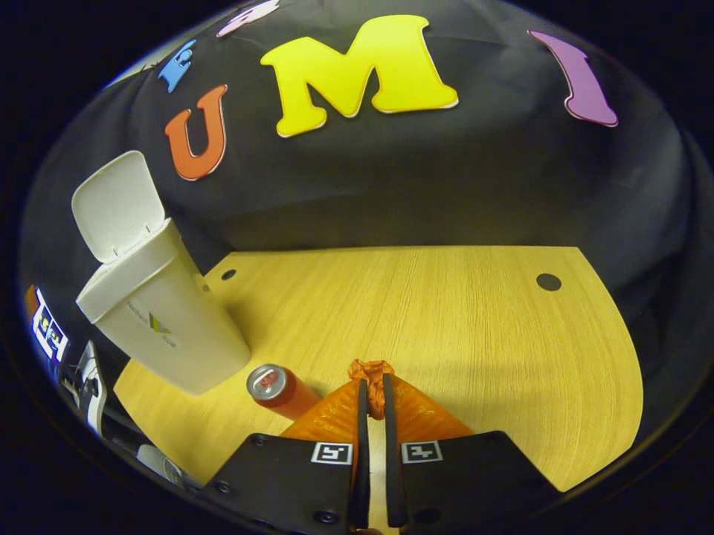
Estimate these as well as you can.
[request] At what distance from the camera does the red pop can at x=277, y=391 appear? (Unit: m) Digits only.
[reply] 0.195
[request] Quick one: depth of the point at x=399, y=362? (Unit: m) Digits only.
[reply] 0.308
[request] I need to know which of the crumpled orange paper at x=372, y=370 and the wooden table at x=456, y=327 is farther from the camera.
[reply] wooden table
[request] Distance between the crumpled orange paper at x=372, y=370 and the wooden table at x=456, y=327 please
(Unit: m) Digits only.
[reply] 0.247
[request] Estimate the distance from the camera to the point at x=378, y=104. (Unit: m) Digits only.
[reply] 0.314
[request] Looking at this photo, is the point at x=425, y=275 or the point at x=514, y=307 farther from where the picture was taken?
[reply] point at x=425, y=275
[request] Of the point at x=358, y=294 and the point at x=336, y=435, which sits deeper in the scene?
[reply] point at x=358, y=294
